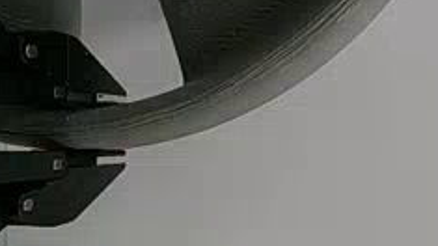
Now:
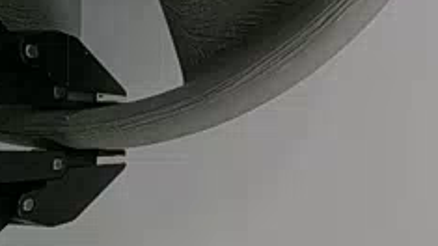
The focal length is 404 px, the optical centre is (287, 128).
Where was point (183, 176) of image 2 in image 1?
[218, 161]
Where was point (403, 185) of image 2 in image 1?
[353, 167]
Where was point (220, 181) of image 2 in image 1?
[241, 164]
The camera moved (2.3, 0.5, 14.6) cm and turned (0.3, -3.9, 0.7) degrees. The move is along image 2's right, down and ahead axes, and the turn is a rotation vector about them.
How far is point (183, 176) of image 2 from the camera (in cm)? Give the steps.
In image 1: (218, 161)
Lens distortion: small
With the camera's turn undone = (218, 161) rotated by (-0.3, 3.9, -0.7) degrees = (246, 163)
Disparity in x = 246 - 183 = 63 px
Pixels from centre = 246 - 287 = -41 px
Depth = (focal length * move right - pixels from centre * move ahead) / disparity = (404 * 2.3 - (-41) * 14.6) / 63 = (929.2 - (-598.6)) / 63 = 1527.8 / 63 = 24.3 cm
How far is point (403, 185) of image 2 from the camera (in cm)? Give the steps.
In image 1: (353, 167)
Lens distortion: small
With the camera's turn undone = (353, 167) rotated by (-0.3, 3.9, -0.7) degrees = (382, 169)
Disparity in x = 382 - 403 = -21 px
Pixels from centre = 382 - 287 = 95 px
Depth = (focal length * move right - pixels from centre * move ahead) / disparity = (404 * 2.3 - 95 * 14.6) / (-21) = (929.2 - 1387) / (-21) = -457.8 / (-21) = 21.8 cm
